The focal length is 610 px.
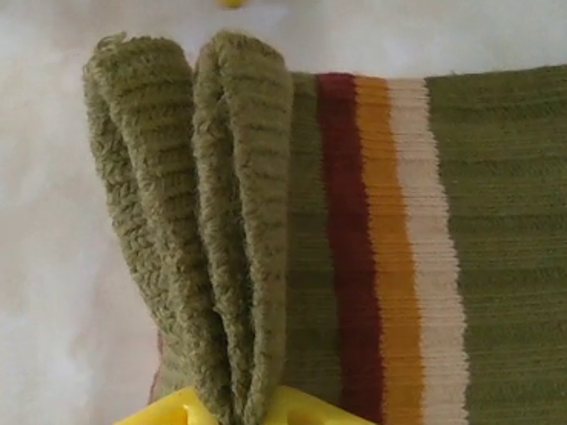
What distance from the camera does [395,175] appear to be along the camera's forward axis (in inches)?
5.91

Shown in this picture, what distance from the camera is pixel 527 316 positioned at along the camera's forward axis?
0.482 ft

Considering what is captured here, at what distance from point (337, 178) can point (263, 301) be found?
0.230ft

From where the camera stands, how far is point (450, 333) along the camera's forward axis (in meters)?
0.145

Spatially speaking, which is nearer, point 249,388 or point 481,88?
point 249,388

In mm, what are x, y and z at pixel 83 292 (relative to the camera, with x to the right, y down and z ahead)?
(-48, 19, 142)

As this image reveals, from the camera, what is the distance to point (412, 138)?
0.152m

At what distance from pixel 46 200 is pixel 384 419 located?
9.5 centimetres

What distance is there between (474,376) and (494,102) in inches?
2.64

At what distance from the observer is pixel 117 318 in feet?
0.466

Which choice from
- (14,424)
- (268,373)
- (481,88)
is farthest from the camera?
(481,88)

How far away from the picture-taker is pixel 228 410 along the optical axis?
0.081 meters

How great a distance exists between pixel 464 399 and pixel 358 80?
0.080 m

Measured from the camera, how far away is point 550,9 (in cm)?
16.6

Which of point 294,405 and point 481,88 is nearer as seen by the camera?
point 294,405

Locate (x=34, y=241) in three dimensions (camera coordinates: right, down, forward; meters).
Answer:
(-0.061, 0.007, 0.143)

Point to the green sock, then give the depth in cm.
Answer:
[501, 281], 14.8 cm

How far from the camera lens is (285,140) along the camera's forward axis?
0.307 feet
